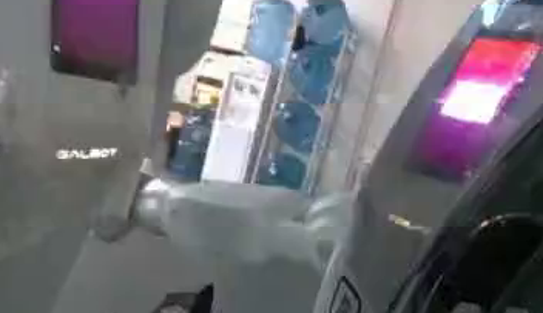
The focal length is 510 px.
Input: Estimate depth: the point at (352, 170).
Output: About 312 cm.
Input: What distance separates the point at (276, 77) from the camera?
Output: About 283 cm.
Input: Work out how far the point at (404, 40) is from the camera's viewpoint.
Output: About 309 cm.
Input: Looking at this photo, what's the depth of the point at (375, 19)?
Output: About 311 cm.
